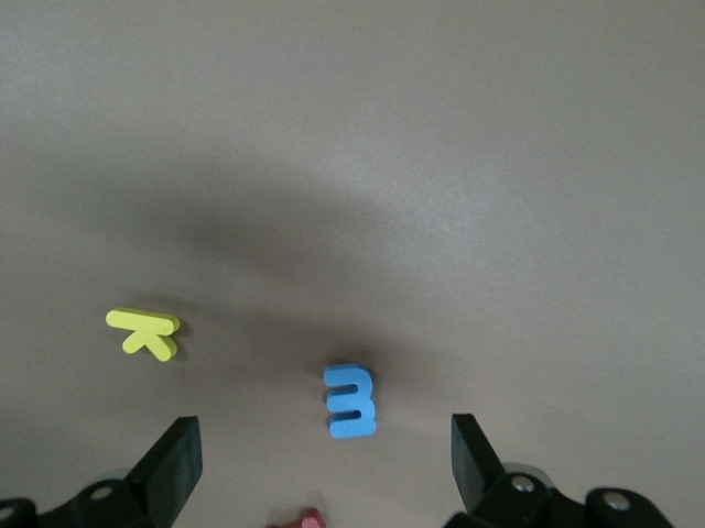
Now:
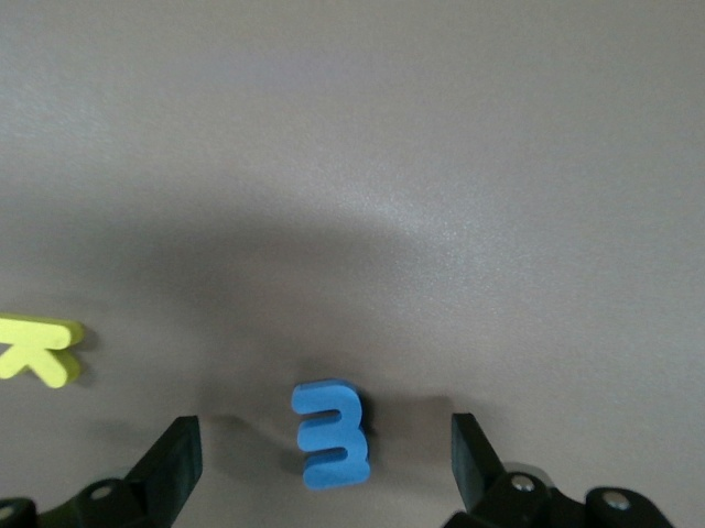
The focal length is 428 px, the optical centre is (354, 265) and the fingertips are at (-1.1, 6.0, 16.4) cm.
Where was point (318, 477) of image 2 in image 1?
[340, 430]
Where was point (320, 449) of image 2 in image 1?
[342, 411]
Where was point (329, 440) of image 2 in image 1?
[349, 405]
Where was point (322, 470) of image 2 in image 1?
[343, 425]
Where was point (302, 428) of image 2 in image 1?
[330, 396]
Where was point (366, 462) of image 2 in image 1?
[374, 421]
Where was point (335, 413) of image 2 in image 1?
[353, 387]
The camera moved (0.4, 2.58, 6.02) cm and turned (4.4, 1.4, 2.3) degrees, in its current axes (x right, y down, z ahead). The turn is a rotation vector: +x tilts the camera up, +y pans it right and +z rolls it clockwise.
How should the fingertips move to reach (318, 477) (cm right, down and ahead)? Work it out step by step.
Match in image 1: (340, 430)
Lens distortion: small
With the camera's turn undone = (340, 430) rotated by (-4.4, -1.4, -2.3) degrees = (336, 470)
Shift in x = 336 − 318 = 18 px
Pixels from centre = 336 − 354 = -18 px
Depth = (focal length × move right − pixels from centre × move ahead) ÷ shift = (428 × 0.4 − (-18) × 6.02) ÷ 18 = (171.2 − (-108.36)) ÷ 18 = 279.56 ÷ 18 = 15.5 cm
Right of the camera = (x − centre x) × depth ÷ focal length = (318 − 354) × 15.5 ÷ 428 = -1.3 cm
Down from the camera = (y − centre y) × depth ÷ focal length = (477 − 265) × 15.5 ÷ 428 = 7.7 cm
From the fingertips = (right, down, depth) − fingertips = (-1.3, 7.7, 15.5) − (-1.1, 6.0, 16.4) = (-0.2, 1.7, -0.9) cm
Would the fingertips close on that exact spot? maybe
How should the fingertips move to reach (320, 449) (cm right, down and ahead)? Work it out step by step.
Match in image 1: (342, 411)
Lens distortion: small
With the camera's turn undone = (342, 411) rotated by (-4.4, -1.4, -2.3) degrees = (338, 449)
Shift in x = 338 − 320 = 18 px
Pixels from centre = 338 − 354 = -16 px
Depth = (focal length × move right − pixels from centre × move ahead) ÷ shift = (428 × 0.4 − (-16) × 6.02) ÷ 18 = (171.2 − (-96.32)) ÷ 18 = 267.52 ÷ 18 = 14.9 cm
Right of the camera = (x − centre x) × depth ÷ focal length = (320 − 354) × 14.9 ÷ 428 = -1.2 cm
Down from the camera = (y − centre y) × depth ÷ focal length = (449 − 265) × 14.9 ÷ 428 = 6.4 cm
From the fingertips = (right, down, depth) − fingertips = (-1.2, 6.4, 14.9) − (-1.1, 6.0, 16.4) = (-0.1, 0.4, -1.5) cm
Would the fingertips close on that exact spot? yes
